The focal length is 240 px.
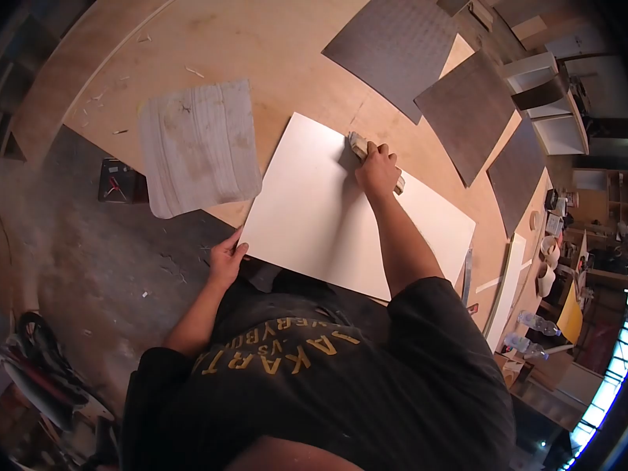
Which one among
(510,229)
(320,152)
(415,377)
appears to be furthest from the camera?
(510,229)

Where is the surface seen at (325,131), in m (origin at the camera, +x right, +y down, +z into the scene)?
(0.031, -0.260, 0.567)

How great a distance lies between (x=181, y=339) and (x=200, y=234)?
100.7 cm

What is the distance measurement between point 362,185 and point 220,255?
14.02 inches

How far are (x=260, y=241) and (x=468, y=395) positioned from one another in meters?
0.508

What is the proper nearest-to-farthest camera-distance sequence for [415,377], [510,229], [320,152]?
[415,377]
[320,152]
[510,229]

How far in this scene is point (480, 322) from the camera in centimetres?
88.1

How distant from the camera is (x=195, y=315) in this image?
42.2 cm

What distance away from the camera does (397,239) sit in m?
0.414

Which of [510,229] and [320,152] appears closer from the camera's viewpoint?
[320,152]

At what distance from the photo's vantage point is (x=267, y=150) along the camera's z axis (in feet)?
1.793

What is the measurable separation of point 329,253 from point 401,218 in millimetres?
229

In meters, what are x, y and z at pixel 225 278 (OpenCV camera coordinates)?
(-0.195, 0.095, 0.504)

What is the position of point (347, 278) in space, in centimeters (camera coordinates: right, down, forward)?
(8.8, 11.5, 63.1)

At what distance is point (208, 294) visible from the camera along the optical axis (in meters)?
0.461

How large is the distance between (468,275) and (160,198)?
985 mm

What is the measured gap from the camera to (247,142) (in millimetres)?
253

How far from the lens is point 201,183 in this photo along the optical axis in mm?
243

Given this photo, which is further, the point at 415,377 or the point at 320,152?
the point at 320,152

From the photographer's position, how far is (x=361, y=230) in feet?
2.067

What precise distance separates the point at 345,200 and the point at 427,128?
0.393 metres

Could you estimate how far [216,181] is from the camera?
0.249 m
